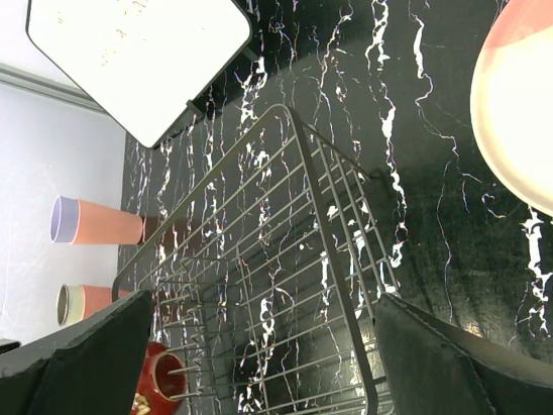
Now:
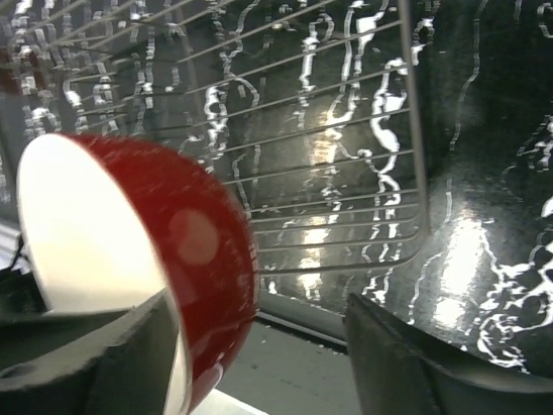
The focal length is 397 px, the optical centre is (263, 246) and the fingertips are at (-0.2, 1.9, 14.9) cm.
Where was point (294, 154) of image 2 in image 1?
[324, 348]
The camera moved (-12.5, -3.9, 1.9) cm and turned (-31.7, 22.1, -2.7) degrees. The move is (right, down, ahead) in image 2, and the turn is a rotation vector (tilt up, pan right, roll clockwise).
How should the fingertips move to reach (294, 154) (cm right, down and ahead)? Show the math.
Match in image 1: (324, 348)
Lens distortion: small
Without the rotation = (324, 348) rotated by (31.7, -22.1, 2.7) degrees = (165, 118)
Disparity in x = 165 - 294 = -129 px
Pixels from centre = 165 - 263 = -98 px
Depth = (focal length * move right - pixels from centre * move ahead) / disparity = (397 * (-12.5) - (-98) * 1.9) / (-129) = (-4962.5 - (-186.2)) / (-129) = -4776.3 / (-129) = 37.0 cm
Right of the camera = (x - centre x) * depth / focal length = (294 - 263) * 37.0 / 397 = 2.9 cm
Down from the camera = (y - centre y) * depth / focal length = (154 - 246) * 37.0 / 397 = -8.6 cm
From the fingertips = (right, down, depth) - fingertips = (2.9, -8.6, 37.0) - (-0.2, 1.9, 14.9) = (3.1, -10.5, 22.1) cm
If I closed now, would that point be between the fingertips? no
